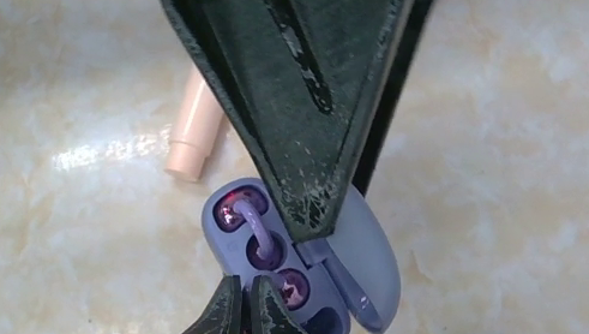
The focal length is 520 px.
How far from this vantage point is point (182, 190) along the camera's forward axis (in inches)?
14.90

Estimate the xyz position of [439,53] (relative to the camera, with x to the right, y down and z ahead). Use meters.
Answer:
(0.111, -0.086, 0.418)

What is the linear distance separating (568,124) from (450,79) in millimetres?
92

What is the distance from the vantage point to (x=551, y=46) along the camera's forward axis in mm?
422

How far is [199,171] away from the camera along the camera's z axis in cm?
36.8

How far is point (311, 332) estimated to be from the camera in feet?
0.521

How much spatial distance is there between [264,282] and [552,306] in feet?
0.984

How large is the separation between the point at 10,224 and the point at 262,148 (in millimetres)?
307

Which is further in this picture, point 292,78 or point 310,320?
point 310,320

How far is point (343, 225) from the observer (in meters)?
0.145

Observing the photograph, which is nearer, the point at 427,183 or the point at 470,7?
the point at 427,183

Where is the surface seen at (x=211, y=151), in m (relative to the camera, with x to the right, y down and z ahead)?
(-0.062, -0.011, 0.388)

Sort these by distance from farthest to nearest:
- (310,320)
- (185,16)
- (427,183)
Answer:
1. (427,183)
2. (310,320)
3. (185,16)

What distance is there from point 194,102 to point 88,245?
0.129 m

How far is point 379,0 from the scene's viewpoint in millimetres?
126

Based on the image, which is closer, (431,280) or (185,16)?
(185,16)

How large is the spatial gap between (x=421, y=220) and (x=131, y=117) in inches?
9.05

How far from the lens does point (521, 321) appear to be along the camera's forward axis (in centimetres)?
35.6

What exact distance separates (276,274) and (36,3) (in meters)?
0.375

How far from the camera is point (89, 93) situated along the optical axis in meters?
0.401

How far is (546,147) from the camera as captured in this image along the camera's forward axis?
1.301 feet

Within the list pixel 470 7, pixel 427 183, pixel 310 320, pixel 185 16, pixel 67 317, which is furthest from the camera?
pixel 470 7

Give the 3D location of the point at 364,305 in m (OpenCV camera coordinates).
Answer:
(0.020, 0.039, 0.145)
